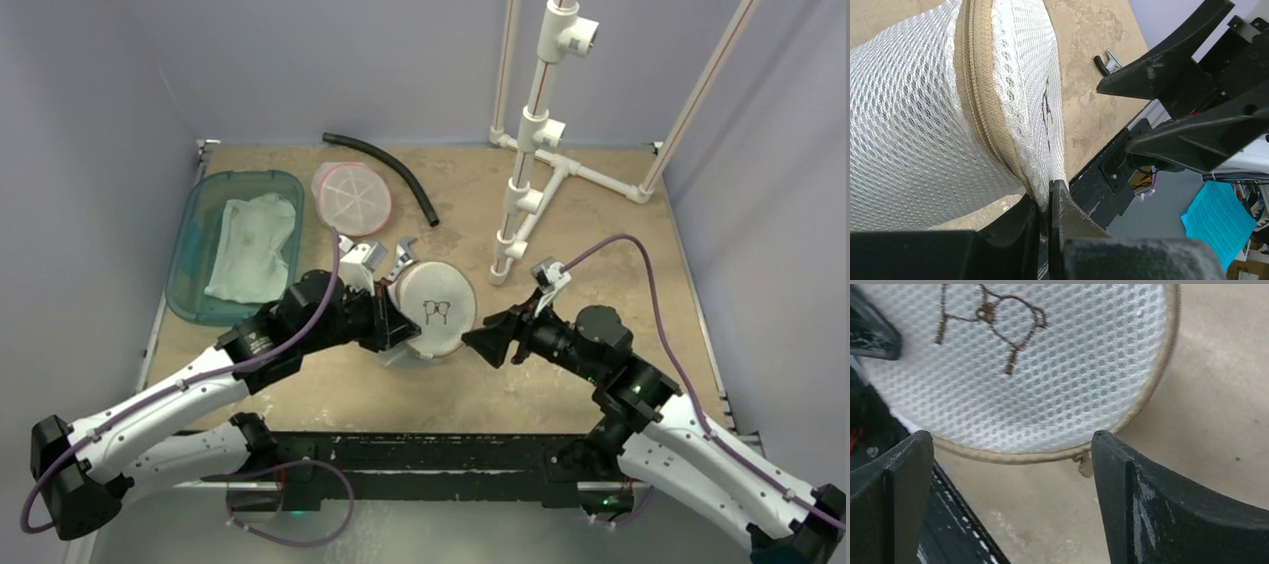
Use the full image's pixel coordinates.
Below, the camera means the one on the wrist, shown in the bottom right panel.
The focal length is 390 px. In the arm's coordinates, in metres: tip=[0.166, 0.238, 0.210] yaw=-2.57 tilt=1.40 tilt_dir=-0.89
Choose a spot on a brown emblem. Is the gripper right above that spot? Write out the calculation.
Brown emblem: at (988, 316)
Spot straight below the gripper: (1150, 516)
Offset right in the image ~ -0.012 m
Offset up in the image ~ 0.061 m
Image right, in the arm's axes = (cos(yaw), sin(yaw)) = (cos(-2.57), sin(-2.57)) = (-0.841, -0.541)
Image up, in the arm's axes = (-sin(yaw), cos(yaw)) = (0.541, -0.841)
Move = offset right * image right + offset up * image up = -0.012 * (-0.841, -0.541) + 0.061 * (0.541, -0.841) = (0.043, -0.045) m
Target = tip + move = (0.166, 0.238) + (0.043, -0.045) = (0.209, 0.193) m
Distance to move = sqrt(0.043**2 + (-0.045)**2) = 0.062 m
Lined up (within 0.02 m)? 0.062 >= 0.02, so no
